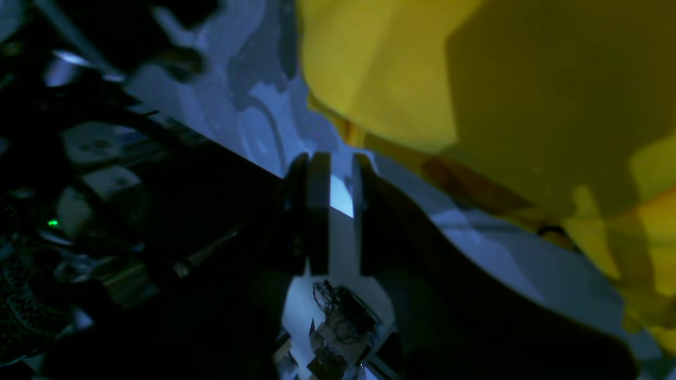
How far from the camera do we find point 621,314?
12.3 cm

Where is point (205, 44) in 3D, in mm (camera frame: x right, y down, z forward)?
(-121, -132, 262)

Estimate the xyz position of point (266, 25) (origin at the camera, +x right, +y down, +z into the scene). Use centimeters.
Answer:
(-5.0, -11.4, 19.9)

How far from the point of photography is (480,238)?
15.4 centimetres

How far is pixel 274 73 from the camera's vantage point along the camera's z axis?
0.708ft

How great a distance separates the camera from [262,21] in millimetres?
200

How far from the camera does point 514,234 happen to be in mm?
141

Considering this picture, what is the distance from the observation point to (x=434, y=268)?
60 mm

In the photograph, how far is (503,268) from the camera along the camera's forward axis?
152 millimetres

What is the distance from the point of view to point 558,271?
0.439 ft

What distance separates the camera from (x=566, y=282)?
0.133 m

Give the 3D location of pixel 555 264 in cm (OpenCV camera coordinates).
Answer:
(10.0, 3.4, 13.4)
